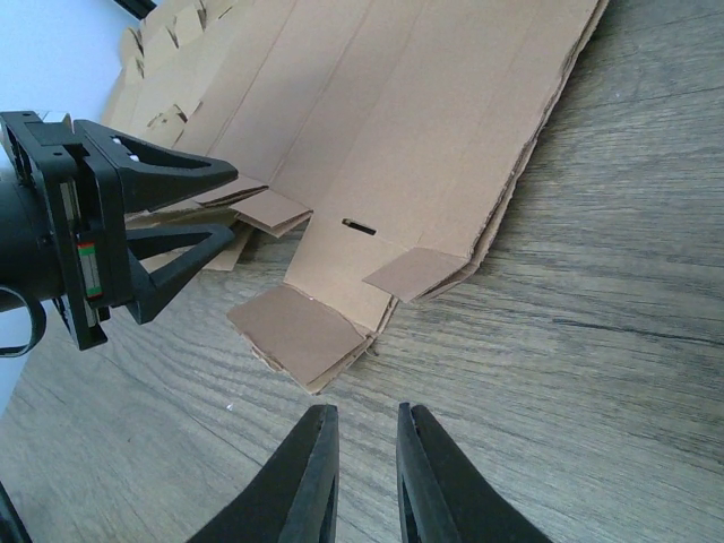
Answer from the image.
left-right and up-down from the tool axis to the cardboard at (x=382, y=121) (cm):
1.1 to the right, 3.7 up
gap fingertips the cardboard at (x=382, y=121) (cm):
24.9
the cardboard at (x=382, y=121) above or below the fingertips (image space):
above
